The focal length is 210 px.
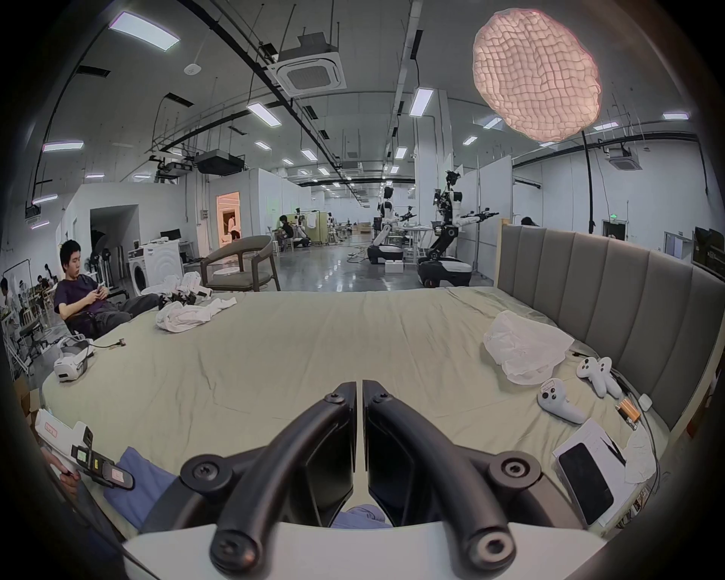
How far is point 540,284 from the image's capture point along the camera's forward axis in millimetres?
690

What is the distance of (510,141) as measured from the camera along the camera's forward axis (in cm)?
555.1

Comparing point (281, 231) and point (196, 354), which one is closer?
point (196, 354)

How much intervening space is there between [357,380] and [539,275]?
2.700 ft

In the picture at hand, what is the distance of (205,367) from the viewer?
452 millimetres

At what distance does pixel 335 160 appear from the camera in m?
7.25

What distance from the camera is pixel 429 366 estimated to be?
489 mm

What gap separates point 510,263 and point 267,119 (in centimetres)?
532.4

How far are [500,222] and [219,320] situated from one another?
4.703 feet

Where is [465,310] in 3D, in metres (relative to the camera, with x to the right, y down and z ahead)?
(0.411, 0.079, 0.793)

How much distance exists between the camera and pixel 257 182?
236.24 inches

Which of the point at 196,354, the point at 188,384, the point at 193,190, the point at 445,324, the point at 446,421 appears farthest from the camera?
the point at 193,190

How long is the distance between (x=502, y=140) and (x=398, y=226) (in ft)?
21.61

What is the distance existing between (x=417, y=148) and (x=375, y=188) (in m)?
2.25

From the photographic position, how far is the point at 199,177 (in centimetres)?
549.8

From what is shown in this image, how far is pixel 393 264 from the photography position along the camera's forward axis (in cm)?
353.2

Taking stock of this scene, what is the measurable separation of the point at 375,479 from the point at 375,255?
4169 millimetres

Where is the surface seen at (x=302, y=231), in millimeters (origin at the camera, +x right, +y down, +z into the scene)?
(-2060, -2015, 6939)

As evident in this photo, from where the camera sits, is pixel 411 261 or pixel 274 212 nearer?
pixel 411 261

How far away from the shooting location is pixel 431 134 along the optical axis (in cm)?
491.9

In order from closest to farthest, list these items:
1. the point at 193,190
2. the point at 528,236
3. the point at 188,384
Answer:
the point at 188,384 → the point at 528,236 → the point at 193,190

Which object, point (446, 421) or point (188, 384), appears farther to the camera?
point (188, 384)

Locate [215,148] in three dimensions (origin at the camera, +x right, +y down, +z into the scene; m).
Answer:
(-4.905, -4.722, 4.977)
